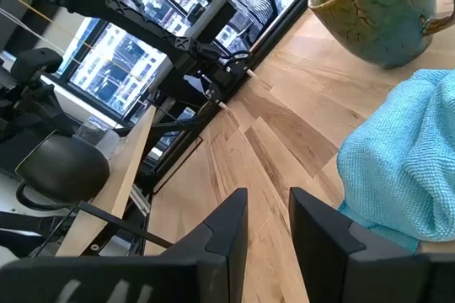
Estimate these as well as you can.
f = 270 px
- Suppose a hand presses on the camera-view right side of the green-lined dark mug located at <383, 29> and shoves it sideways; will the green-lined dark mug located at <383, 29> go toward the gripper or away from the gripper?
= toward the gripper
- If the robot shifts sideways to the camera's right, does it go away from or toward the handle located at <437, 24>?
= toward
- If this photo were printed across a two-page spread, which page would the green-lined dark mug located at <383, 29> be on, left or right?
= right
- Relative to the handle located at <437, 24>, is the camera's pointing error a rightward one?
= no
